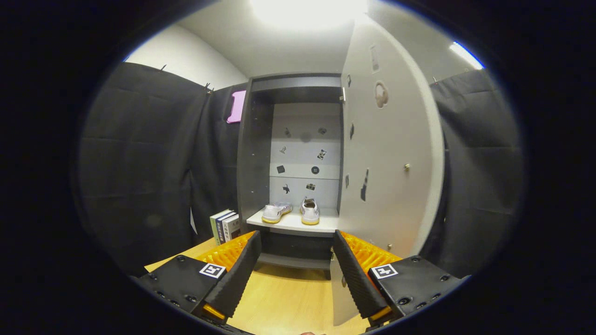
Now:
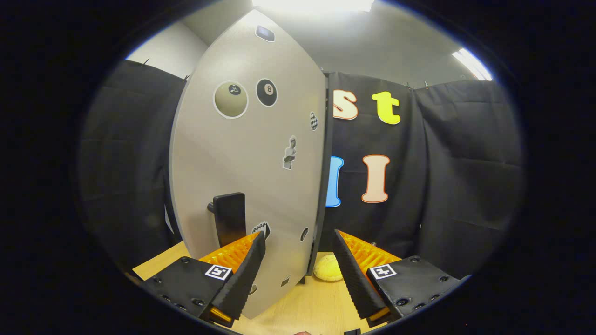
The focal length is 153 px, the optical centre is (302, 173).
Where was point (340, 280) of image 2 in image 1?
hidden
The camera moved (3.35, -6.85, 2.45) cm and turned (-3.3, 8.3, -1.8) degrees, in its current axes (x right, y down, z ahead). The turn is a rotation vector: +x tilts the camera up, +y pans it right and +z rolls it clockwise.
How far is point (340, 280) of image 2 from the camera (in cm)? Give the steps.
In image 1: hidden, so can't triangulate
Depth ≈ 52.6 cm
